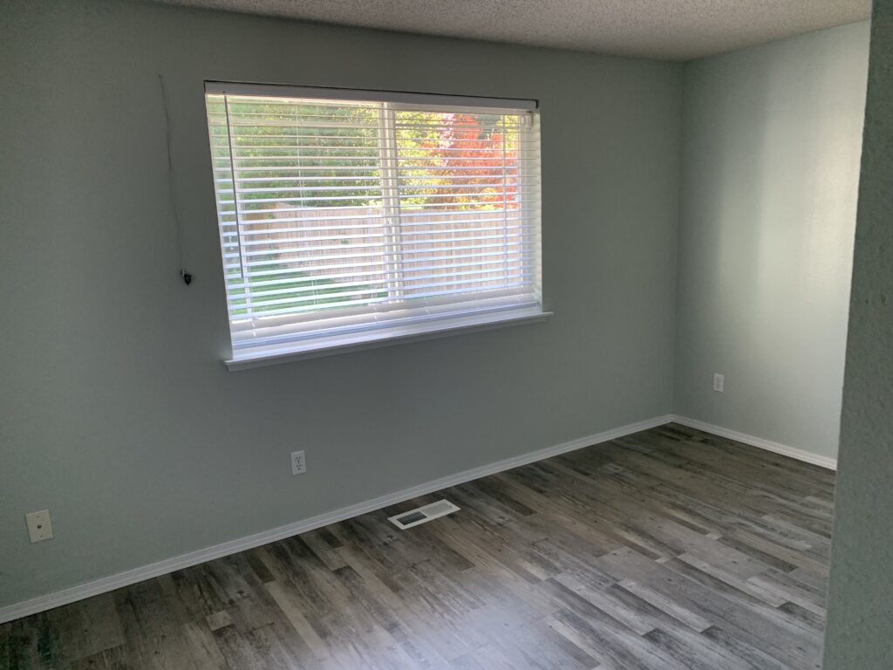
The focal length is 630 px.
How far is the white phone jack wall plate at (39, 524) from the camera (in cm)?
242.5
